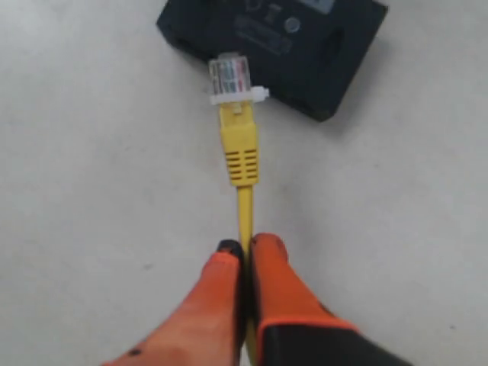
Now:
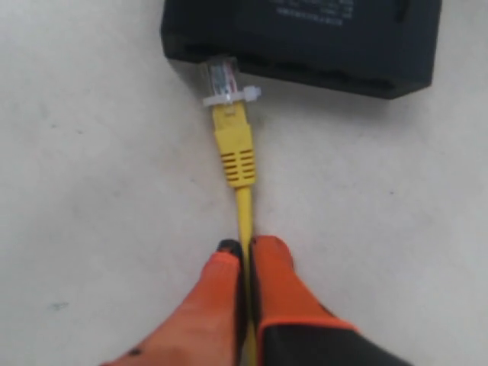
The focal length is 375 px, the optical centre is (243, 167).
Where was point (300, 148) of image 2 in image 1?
[302, 139]
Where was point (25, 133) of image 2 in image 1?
[110, 155]
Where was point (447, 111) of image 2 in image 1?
[422, 93]
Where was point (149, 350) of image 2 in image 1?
on the gripper
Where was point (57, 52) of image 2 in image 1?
[123, 98]
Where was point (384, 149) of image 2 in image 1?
[370, 131]
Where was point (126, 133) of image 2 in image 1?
[175, 146]
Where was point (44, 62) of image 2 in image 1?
[115, 106]
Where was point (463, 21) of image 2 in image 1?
[428, 17]
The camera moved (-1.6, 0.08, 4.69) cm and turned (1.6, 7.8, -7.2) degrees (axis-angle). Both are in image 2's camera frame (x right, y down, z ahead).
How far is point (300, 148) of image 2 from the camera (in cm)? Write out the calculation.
Same point in image 1: (302, 139)
Lens distortion: small
Corrected for the turn = (302, 139) rotated by (-1.6, -7.8, 7.2) degrees = (253, 154)
Disparity in x = 253 − 300 = -47 px
Pixels from centre = 253 − 243 = 10 px
Depth = (focal length × move right − pixels from centre × move ahead) ÷ disparity = (375 × (-1.6) − 10 × 4.69) ÷ (-47) = (-600 − 46.9) ÷ (-47) = -646.9 ÷ (-47) = 13.8 cm
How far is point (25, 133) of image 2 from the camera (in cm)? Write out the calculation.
Same point in image 1: (110, 155)
Lens distortion: small
Corrected for the turn = (110, 155) rotated by (-1.6, -7.8, 7.2) degrees = (52, 144)
Disparity in x = 52 − 25 = 27 px
Pixels from centre = 52 − 243 = -191 px
Depth = (focal length × move right − pixels from centre × move ahead) ÷ disparity = (375 × (-1.6) − (-191) × 4.69) ÷ 27 = (-600 − (-895.79)) ÷ 27 = 295.79 ÷ 27 = 11.0 cm
